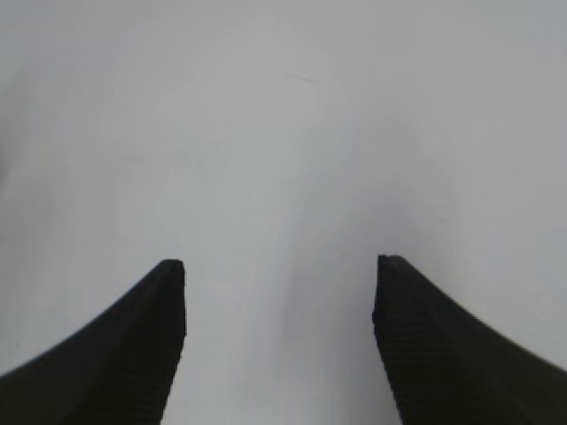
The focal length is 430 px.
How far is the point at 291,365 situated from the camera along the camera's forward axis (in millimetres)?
306

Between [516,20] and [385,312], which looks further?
[516,20]

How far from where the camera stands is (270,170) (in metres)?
0.37

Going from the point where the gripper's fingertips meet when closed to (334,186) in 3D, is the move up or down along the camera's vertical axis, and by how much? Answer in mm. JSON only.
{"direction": "up", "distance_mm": 34}

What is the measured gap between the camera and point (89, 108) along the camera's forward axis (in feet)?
1.32

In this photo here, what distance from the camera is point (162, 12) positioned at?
451mm

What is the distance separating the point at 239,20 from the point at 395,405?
0.37 m

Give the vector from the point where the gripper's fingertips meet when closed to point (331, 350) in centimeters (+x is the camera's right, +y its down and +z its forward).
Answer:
(3.4, 8.4, 18.9)

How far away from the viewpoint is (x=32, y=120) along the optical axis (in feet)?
1.31

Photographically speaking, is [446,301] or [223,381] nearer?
[446,301]

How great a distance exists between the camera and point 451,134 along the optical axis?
0.38 metres

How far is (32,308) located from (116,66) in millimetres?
231

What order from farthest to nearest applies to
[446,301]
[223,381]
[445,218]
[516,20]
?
1. [516,20]
2. [445,218]
3. [223,381]
4. [446,301]

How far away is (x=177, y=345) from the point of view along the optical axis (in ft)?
0.37

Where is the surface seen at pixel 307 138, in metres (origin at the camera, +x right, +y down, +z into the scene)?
(0.020, -0.051, 0.383)

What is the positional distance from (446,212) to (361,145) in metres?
0.09

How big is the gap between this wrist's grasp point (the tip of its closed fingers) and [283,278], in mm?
215

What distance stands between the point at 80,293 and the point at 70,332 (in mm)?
28

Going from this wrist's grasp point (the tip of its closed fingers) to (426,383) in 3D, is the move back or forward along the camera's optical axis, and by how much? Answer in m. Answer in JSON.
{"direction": "back", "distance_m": 0.035}

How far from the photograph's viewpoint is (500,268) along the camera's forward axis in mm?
330

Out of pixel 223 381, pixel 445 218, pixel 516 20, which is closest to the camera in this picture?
pixel 223 381

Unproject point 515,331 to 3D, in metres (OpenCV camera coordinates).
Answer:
(0.163, 0.096, 0.311)

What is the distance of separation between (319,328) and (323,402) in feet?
0.16

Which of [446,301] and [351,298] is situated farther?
[351,298]

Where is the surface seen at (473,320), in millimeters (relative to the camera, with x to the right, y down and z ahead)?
(37, 25, 86)

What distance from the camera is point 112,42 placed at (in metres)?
0.44

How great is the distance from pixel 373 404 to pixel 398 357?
21.9 centimetres
